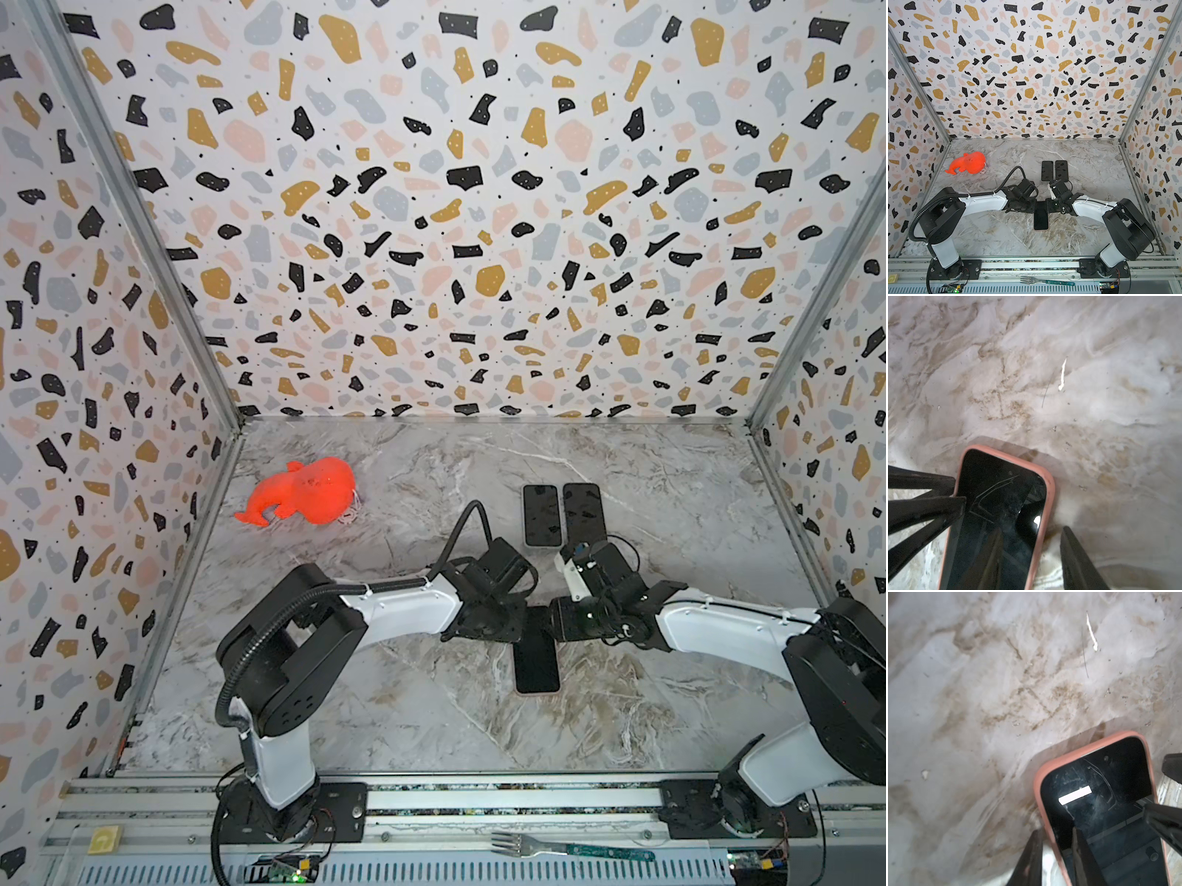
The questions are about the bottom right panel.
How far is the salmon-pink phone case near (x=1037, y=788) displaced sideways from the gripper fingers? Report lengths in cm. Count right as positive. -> -1.0
